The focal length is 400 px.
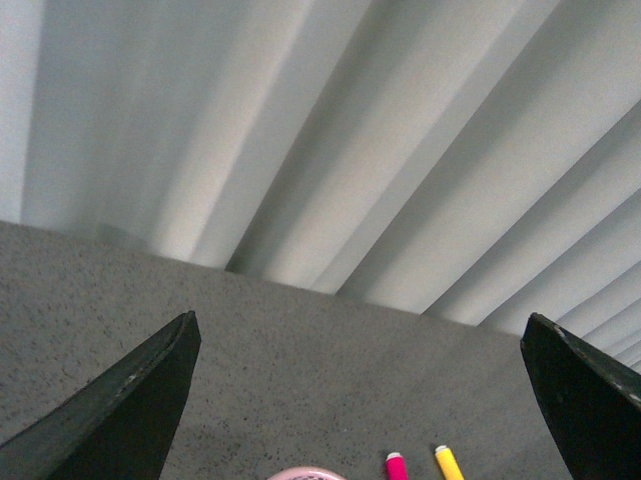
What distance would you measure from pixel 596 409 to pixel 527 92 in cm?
43.6

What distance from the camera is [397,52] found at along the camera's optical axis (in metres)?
0.37

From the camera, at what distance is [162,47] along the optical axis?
334 millimetres

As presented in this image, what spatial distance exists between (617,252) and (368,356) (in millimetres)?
465

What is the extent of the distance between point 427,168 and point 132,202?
1.054ft

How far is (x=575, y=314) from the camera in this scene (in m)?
0.75

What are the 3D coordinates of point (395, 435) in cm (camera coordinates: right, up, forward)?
(7.7, -19.7, 41.1)

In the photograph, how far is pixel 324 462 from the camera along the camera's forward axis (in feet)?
1.12

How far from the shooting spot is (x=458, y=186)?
486 mm

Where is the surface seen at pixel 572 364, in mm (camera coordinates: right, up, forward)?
(51, -24, 80)

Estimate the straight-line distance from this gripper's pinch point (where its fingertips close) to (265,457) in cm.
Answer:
26.7

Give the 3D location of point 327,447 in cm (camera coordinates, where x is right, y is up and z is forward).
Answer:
(0.6, -18.1, 35.6)

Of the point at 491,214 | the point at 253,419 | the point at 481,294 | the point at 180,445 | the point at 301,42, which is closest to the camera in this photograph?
the point at 180,445

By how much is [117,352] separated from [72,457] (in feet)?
0.98

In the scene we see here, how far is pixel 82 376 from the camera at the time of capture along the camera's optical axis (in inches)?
11.45

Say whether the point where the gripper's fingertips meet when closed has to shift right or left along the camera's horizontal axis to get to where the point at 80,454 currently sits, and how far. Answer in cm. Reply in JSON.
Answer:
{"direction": "left", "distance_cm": 4.4}

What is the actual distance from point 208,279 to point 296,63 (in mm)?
246

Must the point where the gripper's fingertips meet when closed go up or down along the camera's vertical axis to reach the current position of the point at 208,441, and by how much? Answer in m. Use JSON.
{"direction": "down", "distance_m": 0.129}

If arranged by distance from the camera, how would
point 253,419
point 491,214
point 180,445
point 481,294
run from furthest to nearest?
point 481,294
point 491,214
point 253,419
point 180,445

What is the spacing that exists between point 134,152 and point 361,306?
352 millimetres

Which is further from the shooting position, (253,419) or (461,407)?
(461,407)

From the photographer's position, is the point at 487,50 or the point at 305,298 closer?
the point at 487,50

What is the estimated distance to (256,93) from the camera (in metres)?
0.34

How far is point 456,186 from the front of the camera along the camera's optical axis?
0.49m

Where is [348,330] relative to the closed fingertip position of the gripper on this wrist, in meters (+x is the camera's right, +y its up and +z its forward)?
(0.026, -0.087, 0.409)

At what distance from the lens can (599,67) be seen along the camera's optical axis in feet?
1.34

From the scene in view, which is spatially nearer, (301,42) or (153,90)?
(301,42)
